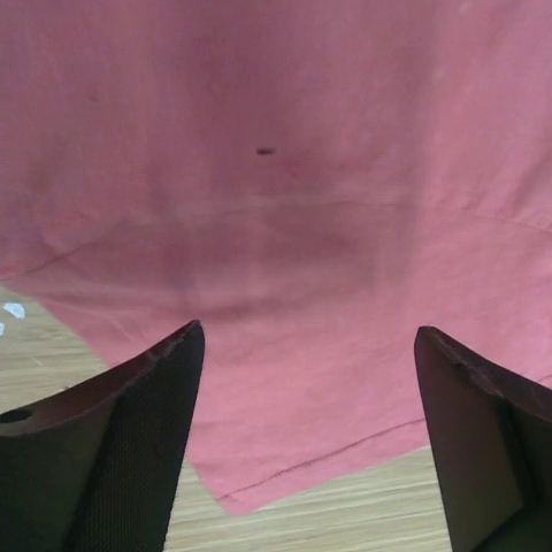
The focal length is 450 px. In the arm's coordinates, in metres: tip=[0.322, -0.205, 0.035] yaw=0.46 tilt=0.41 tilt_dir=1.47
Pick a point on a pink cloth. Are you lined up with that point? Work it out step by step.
Pink cloth: at (476, 167)
Going straight down, the gripper lands at: (300, 300)
Offset right in the picture ≈ 0.061 m
Offset up in the picture ≈ 0.047 m
Picture right, in the arm's axes = (cos(yaw), sin(yaw)) = (cos(0.46), sin(0.46)) = (0.896, 0.444)
Picture up, in the arm's axes = (-sin(yaw), cos(yaw)) = (-0.444, 0.896)
Move = offset right × picture right + offset up × picture up = 0.061 × (0.896, 0.444) + 0.047 × (-0.444, 0.896) = (0.034, 0.069) m
Target = tip + move = (0.322, -0.205) + (0.034, 0.069) = (0.356, -0.136) m
Length of the move = √(0.034² + 0.069²) = 0.077 m
Lined up (within 0.02 m)? 0.077 ≥ 0.02, so no
